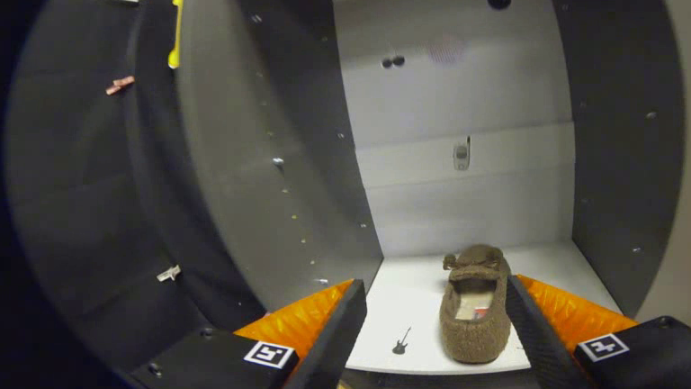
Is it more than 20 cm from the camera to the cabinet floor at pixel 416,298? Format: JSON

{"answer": true}

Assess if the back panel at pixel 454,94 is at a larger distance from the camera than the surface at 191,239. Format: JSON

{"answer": false}

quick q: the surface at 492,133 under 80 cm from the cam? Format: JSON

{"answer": true}

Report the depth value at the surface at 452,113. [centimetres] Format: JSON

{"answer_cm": 40.5}

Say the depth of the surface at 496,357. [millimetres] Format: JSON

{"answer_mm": 244}

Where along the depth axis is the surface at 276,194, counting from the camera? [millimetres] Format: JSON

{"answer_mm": 288}

